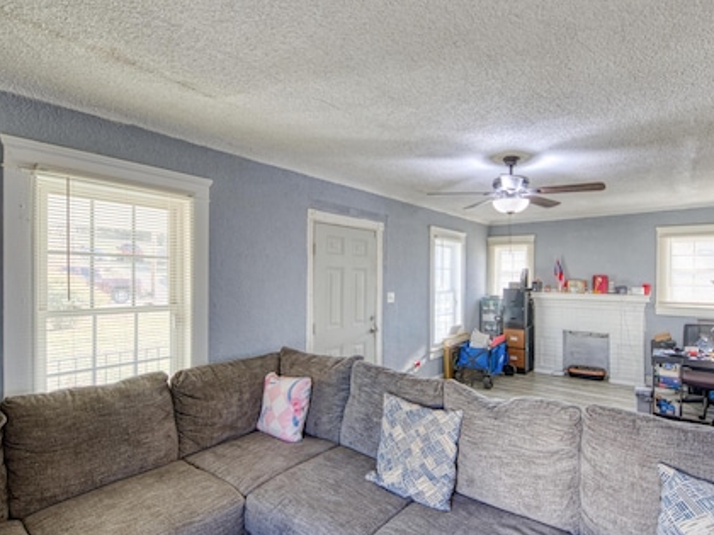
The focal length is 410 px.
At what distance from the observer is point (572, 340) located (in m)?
5.60

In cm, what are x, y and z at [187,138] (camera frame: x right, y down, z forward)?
(-110, -85, 290)

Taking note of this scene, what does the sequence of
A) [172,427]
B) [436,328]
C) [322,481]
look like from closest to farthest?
[322,481] < [172,427] < [436,328]

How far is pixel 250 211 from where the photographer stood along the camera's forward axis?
3292mm

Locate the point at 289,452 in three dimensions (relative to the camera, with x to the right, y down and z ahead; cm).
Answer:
(-37, 108, 238)

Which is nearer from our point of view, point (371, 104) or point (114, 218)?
point (371, 104)

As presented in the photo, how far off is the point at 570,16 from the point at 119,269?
267cm

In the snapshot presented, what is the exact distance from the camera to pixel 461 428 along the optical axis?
1.88 metres

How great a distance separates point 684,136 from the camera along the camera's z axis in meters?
2.49

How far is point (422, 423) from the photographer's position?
1943 mm

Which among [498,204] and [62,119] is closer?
[62,119]

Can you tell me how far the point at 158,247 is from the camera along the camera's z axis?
285 centimetres

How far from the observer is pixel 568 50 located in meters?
1.62

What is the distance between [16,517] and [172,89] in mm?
2069

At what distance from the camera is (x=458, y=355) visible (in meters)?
5.45

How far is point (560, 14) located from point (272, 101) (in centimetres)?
144

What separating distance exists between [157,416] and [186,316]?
2.43 feet

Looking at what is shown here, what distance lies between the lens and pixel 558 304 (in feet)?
18.6

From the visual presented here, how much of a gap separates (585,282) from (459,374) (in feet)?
7.41

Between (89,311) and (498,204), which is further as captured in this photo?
(498,204)

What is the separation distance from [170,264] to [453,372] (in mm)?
3905

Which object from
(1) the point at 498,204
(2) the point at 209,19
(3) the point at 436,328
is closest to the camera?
(2) the point at 209,19

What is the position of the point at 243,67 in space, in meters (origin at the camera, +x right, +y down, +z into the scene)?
(-0.48, -0.88, 1.92)
